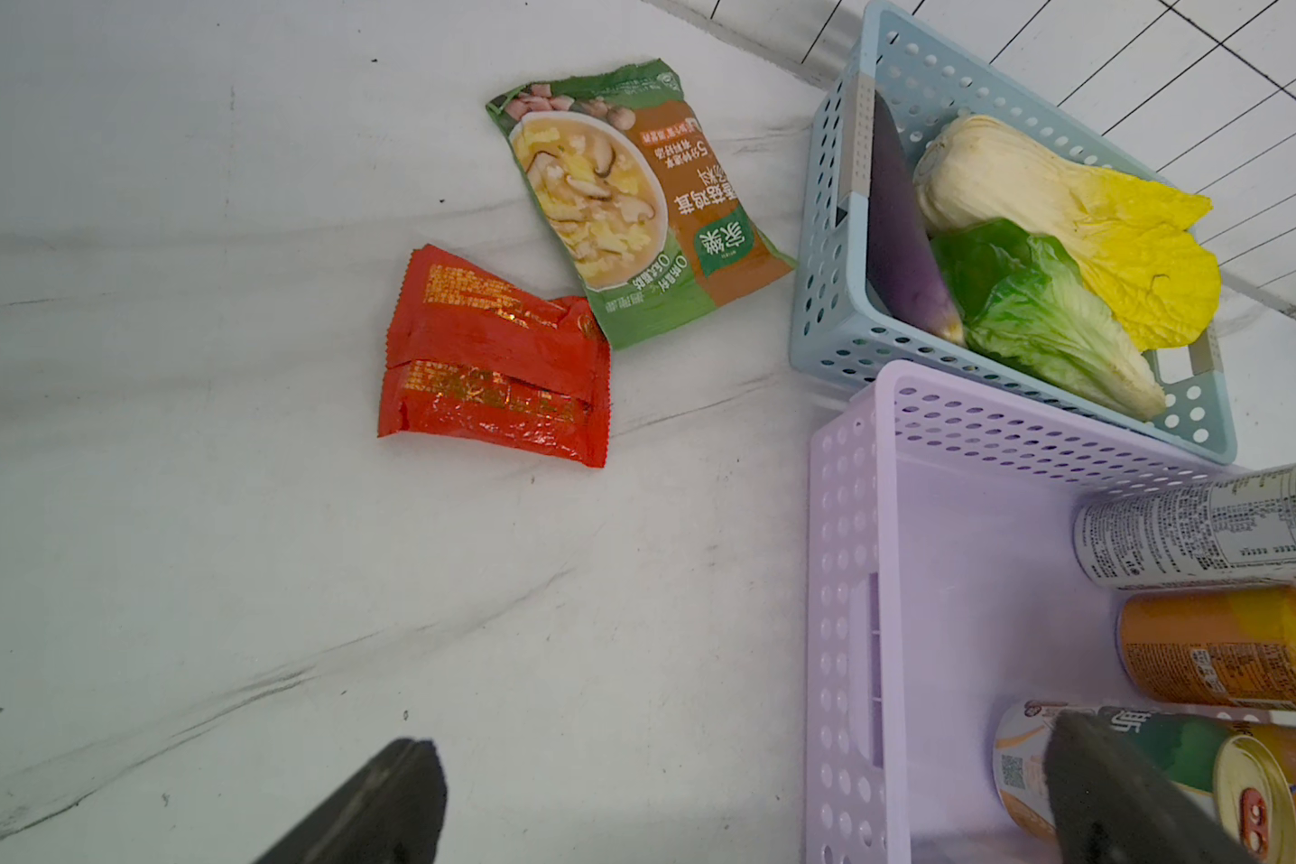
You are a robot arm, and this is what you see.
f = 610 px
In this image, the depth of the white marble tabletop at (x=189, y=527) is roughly 22.3 centimetres.
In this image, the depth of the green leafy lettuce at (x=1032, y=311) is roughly 33.0 centimetres.
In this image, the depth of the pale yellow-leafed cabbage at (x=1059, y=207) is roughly 38.5 centimetres.
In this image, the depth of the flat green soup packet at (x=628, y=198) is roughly 33.5 centimetres.
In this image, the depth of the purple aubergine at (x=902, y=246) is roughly 34.6 centimetres.
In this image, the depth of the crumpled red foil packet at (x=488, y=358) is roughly 26.0 centimetres.
